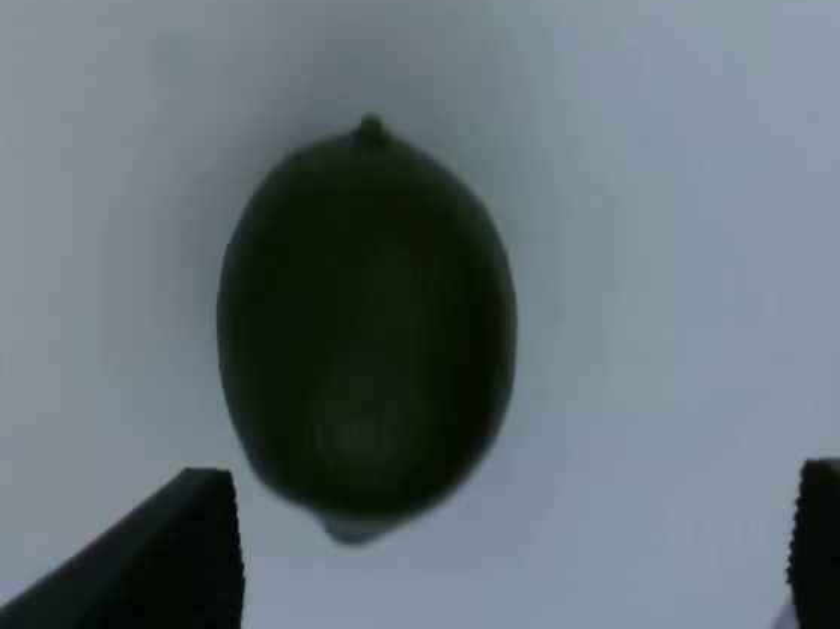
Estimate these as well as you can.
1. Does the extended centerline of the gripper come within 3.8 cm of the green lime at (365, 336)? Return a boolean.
true
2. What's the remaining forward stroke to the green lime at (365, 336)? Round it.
About 4 cm along the axis.
